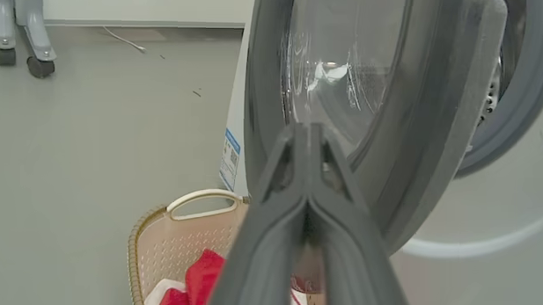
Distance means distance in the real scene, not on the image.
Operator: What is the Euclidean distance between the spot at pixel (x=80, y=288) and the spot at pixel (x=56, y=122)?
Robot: roughly 44.9 centimeters
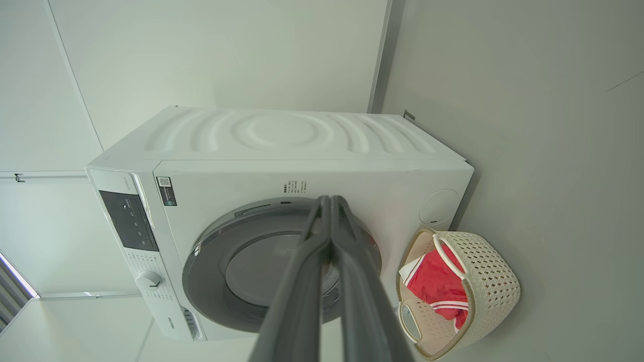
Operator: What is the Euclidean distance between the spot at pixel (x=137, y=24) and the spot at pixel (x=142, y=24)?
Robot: roughly 1.4 centimeters
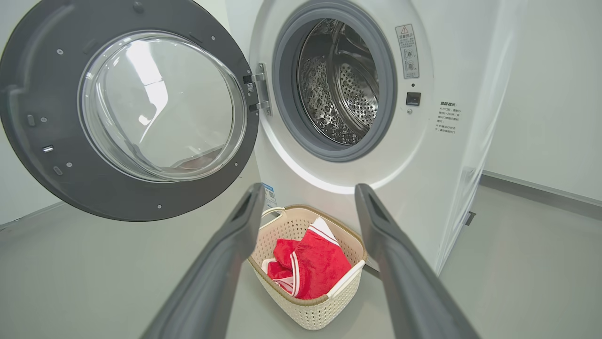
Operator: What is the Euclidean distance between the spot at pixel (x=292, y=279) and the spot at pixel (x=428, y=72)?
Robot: roughly 48.3 centimeters
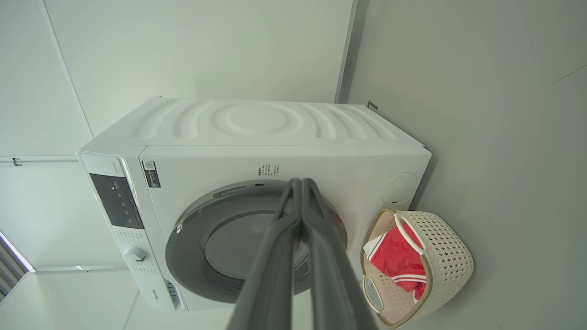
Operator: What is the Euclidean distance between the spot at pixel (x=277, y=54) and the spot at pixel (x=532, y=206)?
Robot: roughly 77.9 centimeters
